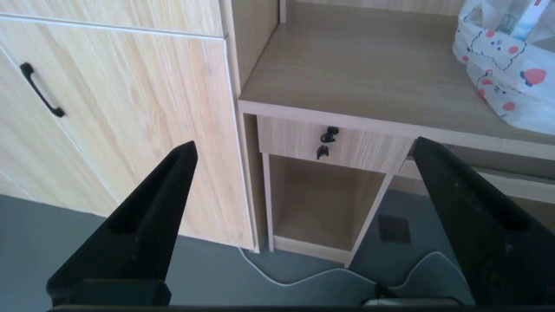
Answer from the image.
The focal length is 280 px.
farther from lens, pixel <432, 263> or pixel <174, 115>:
Pixel <432, 263>.
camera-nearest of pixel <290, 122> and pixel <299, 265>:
Pixel <290, 122>.
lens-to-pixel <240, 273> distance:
103 cm.
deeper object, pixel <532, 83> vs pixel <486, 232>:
Pixel <532, 83>.
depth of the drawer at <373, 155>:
56 cm.
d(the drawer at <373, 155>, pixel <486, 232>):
49 cm.
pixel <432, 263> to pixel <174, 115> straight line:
102 cm.
